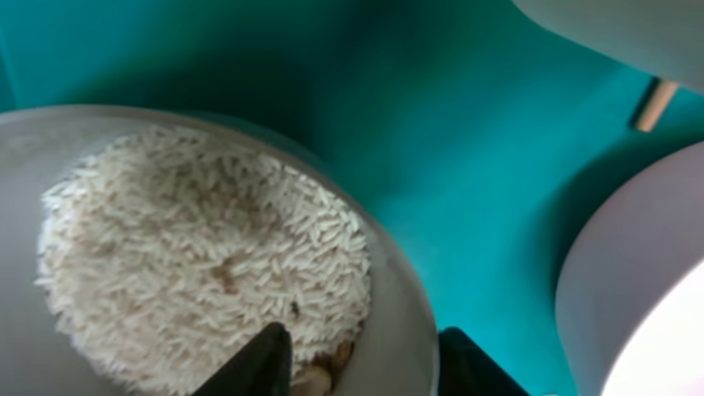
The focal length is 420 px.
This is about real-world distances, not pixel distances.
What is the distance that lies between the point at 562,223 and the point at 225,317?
108mm

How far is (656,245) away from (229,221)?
112 mm

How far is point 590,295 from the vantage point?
0.378 feet

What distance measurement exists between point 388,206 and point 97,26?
0.088 meters

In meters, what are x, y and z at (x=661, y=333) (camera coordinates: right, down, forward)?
(0.110, 0.048, 0.143)

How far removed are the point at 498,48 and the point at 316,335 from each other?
99 millimetres

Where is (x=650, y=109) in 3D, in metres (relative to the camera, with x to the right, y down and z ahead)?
(0.084, -0.025, 0.113)

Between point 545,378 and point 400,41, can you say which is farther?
point 545,378

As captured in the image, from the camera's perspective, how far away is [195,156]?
0.371 feet

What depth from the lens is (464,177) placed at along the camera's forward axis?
12.1 cm

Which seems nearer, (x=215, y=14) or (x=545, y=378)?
(x=215, y=14)

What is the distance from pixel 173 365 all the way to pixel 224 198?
0.058 m

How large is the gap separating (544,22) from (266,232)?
0.091 metres

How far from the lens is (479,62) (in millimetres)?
108

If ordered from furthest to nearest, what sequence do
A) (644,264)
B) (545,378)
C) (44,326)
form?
(545,378) > (44,326) > (644,264)

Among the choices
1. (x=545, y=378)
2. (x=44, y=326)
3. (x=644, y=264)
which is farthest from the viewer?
(x=545, y=378)

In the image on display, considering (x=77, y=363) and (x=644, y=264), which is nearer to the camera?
(x=644, y=264)

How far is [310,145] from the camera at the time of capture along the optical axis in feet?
0.381

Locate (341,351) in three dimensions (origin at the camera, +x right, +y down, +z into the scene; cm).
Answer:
(-0.3, 4.9, 13.4)

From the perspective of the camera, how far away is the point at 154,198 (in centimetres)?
11.7

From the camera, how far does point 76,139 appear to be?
10.3 cm

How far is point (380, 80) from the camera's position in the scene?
110 mm

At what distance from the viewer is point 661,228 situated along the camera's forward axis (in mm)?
102
